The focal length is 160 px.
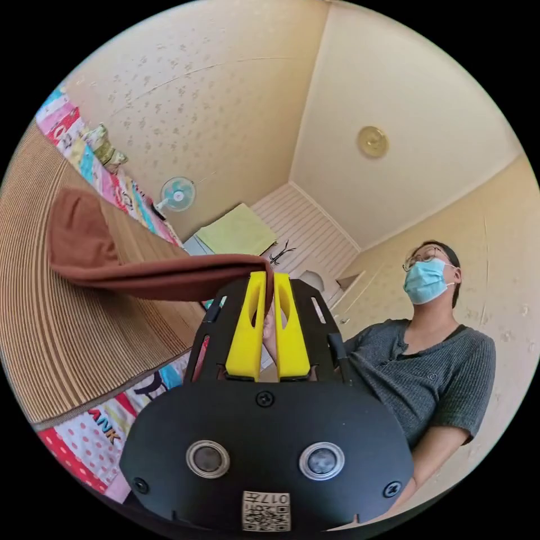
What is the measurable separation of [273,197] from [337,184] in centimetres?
161.0

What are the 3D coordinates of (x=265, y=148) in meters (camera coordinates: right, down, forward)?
(-0.122, -2.289, 2.300)

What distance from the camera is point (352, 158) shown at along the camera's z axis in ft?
7.069

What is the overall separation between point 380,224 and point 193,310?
3.599m

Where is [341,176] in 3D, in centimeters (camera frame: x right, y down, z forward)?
(139.7, -202.2, 265.3)

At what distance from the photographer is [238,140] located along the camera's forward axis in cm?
179.9

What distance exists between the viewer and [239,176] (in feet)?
8.240

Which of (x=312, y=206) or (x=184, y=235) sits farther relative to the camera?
(x=312, y=206)

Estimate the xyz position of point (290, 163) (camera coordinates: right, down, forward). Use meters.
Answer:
(0.424, -2.668, 3.176)

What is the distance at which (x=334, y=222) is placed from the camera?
3829mm

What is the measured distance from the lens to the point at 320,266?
145.09 inches

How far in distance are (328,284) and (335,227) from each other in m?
1.518

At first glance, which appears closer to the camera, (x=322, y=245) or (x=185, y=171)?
(x=185, y=171)

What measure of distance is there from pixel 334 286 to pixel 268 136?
3.454 metres

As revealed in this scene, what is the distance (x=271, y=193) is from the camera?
372.7cm

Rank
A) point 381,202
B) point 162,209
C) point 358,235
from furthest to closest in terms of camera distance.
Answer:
point 358,235
point 381,202
point 162,209

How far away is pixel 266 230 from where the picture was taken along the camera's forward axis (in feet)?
10.205

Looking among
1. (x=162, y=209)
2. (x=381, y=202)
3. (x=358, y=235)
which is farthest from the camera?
(x=358, y=235)

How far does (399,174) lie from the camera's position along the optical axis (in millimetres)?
1709

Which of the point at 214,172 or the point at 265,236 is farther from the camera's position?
the point at 265,236

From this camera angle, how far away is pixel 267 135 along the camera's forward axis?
2.045 meters

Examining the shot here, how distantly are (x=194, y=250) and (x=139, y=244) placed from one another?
208.9cm

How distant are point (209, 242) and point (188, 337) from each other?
2.476 m
